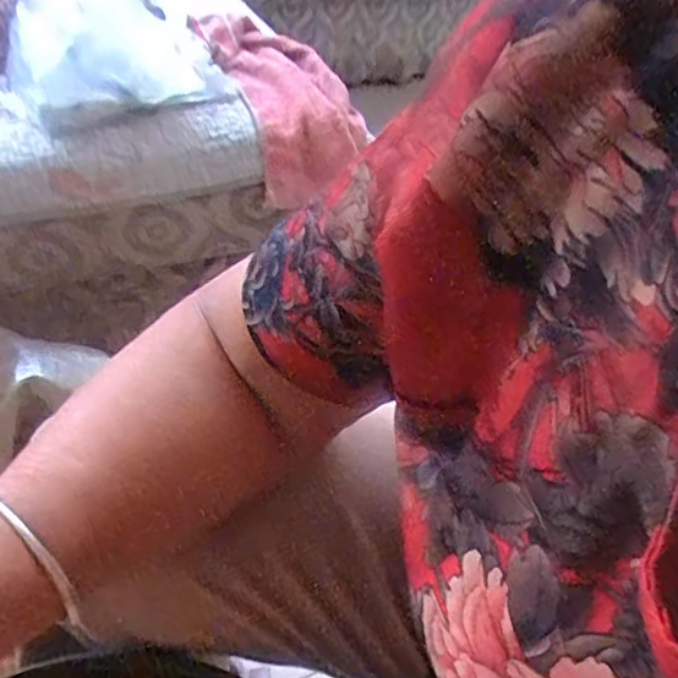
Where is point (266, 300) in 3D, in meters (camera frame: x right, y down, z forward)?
(-0.033, -0.017, 0.317)

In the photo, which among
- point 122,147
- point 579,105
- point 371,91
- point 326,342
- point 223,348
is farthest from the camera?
point 371,91

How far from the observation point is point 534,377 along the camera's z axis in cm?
22.8

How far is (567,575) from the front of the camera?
228 mm

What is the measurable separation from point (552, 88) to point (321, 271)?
12.1 cm

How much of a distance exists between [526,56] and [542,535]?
0.147 meters

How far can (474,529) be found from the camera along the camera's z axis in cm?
25.9

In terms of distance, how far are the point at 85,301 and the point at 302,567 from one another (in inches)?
23.02

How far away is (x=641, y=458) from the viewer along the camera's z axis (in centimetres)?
20.1

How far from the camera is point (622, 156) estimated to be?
0.649ft

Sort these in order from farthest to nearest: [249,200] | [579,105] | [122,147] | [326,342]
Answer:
1. [249,200]
2. [122,147]
3. [326,342]
4. [579,105]

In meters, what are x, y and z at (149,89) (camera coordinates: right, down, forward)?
(-0.212, -0.280, 0.789)

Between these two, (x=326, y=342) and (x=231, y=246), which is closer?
(x=326, y=342)

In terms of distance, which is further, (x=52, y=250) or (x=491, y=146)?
(x=52, y=250)

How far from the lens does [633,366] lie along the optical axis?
200 millimetres

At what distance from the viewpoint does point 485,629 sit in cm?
25.1

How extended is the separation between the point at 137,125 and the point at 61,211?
0.126 metres

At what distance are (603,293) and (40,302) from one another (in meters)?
0.790

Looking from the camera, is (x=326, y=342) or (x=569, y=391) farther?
(x=326, y=342)

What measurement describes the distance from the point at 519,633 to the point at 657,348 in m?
0.112

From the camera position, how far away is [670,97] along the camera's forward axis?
0.188 metres

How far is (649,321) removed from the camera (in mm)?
194

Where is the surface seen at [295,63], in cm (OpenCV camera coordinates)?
(-5.5, -34.7, 88.6)
